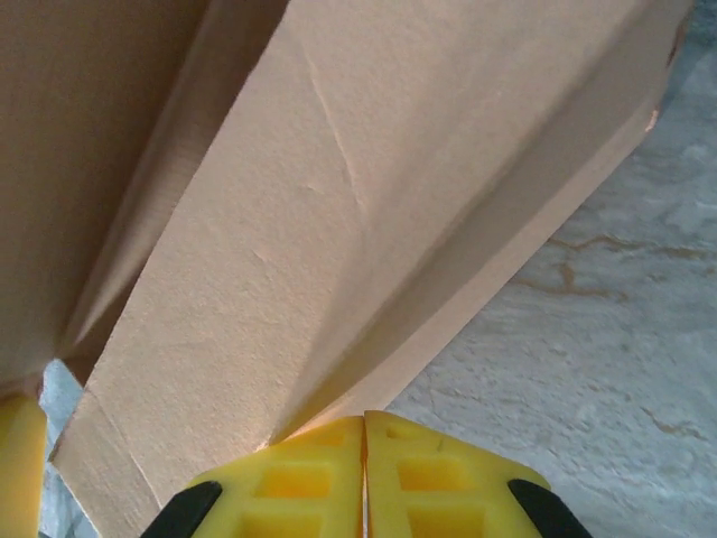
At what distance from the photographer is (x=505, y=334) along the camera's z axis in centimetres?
15.4

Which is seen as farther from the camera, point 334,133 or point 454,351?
point 454,351

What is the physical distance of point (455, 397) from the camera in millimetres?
166

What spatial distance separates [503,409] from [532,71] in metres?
0.124

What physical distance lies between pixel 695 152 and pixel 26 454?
199 millimetres

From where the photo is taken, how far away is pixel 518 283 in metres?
0.150

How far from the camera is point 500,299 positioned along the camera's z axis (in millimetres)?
154

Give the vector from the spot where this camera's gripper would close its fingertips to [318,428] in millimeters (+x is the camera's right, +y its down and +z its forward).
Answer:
(-9, -5, -10)

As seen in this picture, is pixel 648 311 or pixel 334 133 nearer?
pixel 334 133

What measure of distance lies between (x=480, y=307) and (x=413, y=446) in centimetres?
8.9

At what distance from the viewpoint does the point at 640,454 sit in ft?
0.432

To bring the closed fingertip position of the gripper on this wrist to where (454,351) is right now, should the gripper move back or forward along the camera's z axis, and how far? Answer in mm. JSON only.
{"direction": "forward", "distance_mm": 72}

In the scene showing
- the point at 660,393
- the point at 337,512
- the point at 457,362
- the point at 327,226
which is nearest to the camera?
the point at 337,512

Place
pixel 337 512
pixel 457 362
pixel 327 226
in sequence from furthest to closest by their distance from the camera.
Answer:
pixel 457 362, pixel 327 226, pixel 337 512

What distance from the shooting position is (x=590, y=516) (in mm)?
140

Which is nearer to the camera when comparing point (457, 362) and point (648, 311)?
point (648, 311)

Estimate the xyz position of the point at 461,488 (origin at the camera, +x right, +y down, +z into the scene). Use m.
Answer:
(0.016, 0.035, 0.070)

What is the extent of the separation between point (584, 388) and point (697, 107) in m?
0.088

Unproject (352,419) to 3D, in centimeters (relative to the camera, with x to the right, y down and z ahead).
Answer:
(-0.2, 3.0, 8.7)

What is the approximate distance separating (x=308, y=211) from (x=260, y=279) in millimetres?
16

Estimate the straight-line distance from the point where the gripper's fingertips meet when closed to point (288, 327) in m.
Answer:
0.030

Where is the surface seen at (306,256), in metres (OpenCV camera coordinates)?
(-0.010, -0.002, 0.080)

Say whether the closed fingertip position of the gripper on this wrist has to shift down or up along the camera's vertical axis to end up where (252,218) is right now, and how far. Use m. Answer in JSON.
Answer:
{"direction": "up", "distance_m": 0.045}

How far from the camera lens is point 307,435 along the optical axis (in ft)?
0.262

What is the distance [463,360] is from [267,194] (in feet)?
0.361

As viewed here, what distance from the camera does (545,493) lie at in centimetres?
6.0

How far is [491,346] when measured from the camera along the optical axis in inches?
6.17
